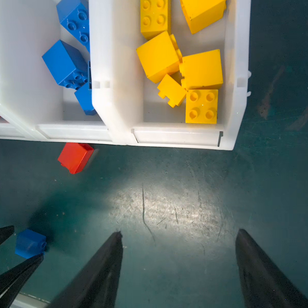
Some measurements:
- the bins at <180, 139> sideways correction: right 0.01 m
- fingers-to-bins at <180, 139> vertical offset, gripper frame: up 0.01 m
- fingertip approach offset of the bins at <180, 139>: 0.10 m
